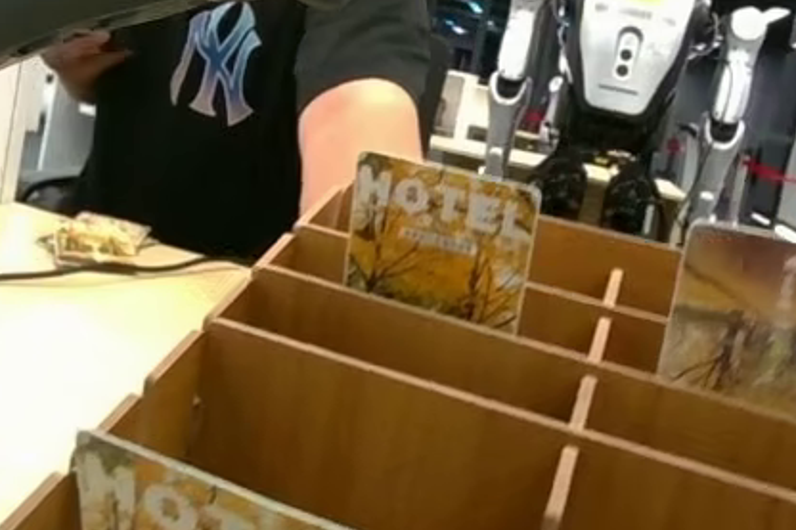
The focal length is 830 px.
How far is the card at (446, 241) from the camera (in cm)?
25.5
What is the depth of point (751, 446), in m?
0.216
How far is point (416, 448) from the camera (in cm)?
21.4
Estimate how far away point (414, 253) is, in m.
0.253
